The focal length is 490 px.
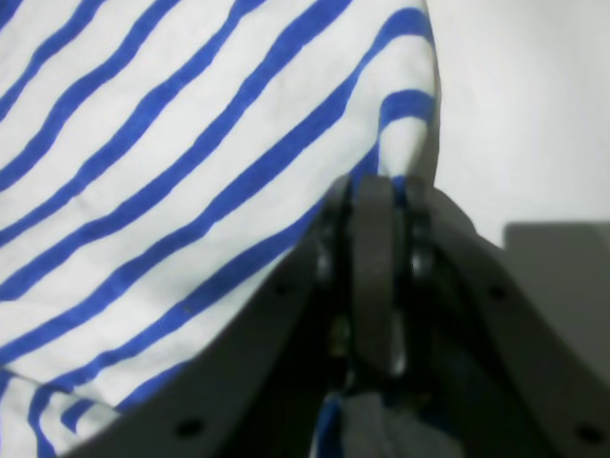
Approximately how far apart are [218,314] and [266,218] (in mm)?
35

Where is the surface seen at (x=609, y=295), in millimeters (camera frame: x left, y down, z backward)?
(-80, 17, -116)

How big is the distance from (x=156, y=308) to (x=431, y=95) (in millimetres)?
108

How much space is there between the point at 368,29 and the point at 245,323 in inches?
3.44

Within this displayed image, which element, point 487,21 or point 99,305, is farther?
point 99,305

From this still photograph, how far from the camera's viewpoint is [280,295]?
0.278 ft

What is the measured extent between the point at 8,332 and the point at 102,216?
0.215 feet

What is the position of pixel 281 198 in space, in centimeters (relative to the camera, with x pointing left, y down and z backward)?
(0.6, -0.8, -14.4)

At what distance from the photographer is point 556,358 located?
0.063 m

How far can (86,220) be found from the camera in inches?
7.09

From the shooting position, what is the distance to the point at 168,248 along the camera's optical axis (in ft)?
0.540

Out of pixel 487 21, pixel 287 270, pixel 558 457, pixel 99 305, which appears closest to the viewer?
pixel 558 457

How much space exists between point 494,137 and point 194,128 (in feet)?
0.292

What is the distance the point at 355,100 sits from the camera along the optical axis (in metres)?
0.131

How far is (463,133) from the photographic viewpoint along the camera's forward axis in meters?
0.130

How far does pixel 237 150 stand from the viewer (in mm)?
151

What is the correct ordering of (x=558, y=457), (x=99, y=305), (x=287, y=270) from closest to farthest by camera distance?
(x=558, y=457) → (x=287, y=270) → (x=99, y=305)

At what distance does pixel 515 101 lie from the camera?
12.4 centimetres

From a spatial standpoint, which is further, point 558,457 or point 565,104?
point 565,104

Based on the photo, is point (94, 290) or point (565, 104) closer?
point (565, 104)

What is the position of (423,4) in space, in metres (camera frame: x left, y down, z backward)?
(-0.032, -0.059, -0.129)

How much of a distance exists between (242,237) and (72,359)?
8.5 centimetres

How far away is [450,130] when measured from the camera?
5.16 inches
